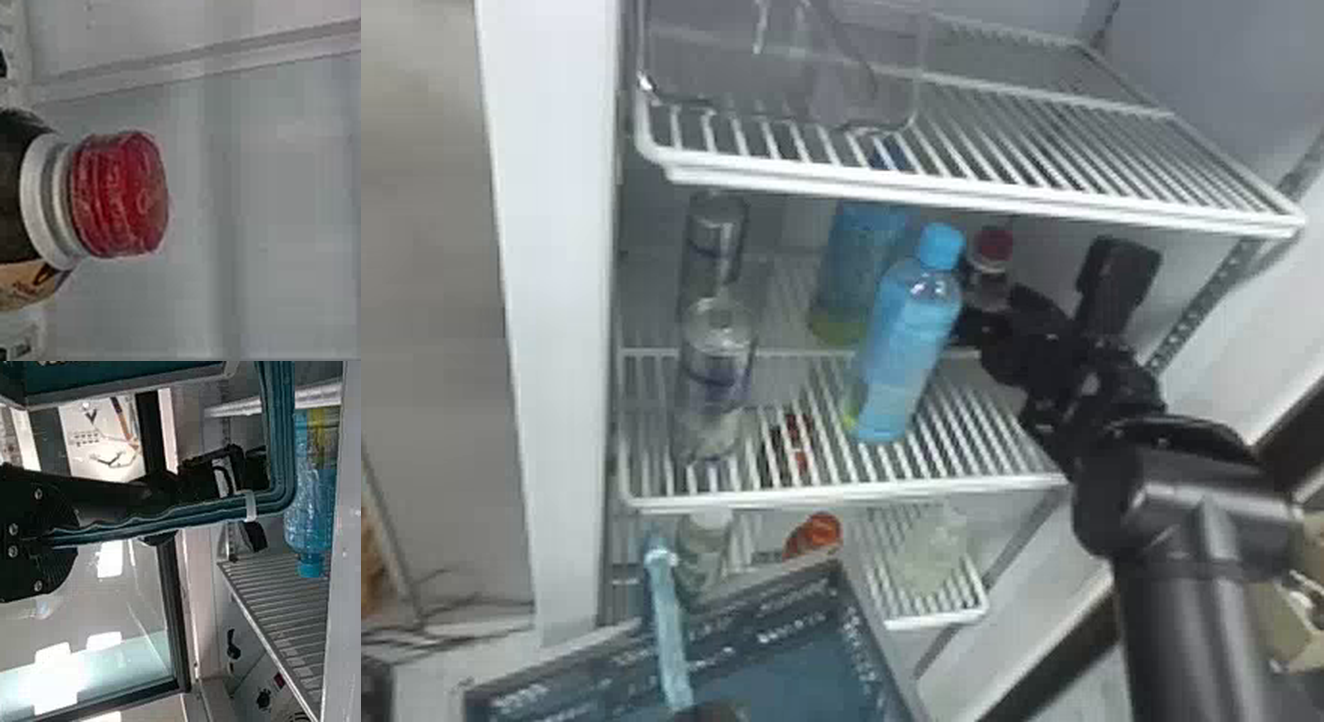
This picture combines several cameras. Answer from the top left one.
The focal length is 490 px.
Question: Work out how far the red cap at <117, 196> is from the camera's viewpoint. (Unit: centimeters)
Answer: Approx. 13.4 cm

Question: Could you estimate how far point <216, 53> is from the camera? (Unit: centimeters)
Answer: Approx. 30.2 cm

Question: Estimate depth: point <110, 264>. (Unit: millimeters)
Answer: Approx. 321 mm

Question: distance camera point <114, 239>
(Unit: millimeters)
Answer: Approx. 137 mm

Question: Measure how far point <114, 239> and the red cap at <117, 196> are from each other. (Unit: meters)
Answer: Approx. 0.013 m

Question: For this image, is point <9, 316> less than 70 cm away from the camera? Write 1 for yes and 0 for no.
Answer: 1

